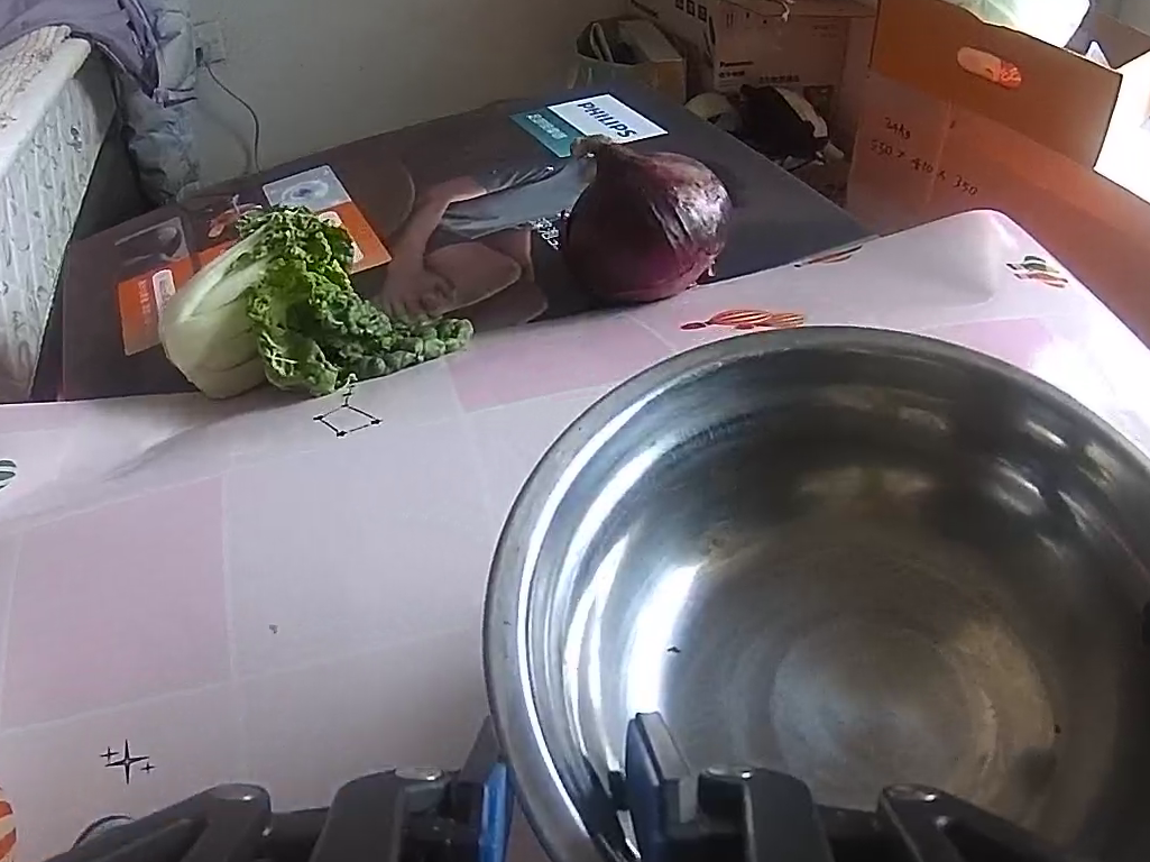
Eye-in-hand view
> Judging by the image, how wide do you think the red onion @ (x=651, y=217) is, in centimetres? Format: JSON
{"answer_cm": 8.4}
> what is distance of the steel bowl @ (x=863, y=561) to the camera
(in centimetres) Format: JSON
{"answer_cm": 18.8}
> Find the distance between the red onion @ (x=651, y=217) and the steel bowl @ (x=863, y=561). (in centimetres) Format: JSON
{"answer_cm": 30.0}
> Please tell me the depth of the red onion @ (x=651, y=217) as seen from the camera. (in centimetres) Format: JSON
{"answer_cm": 42.7}
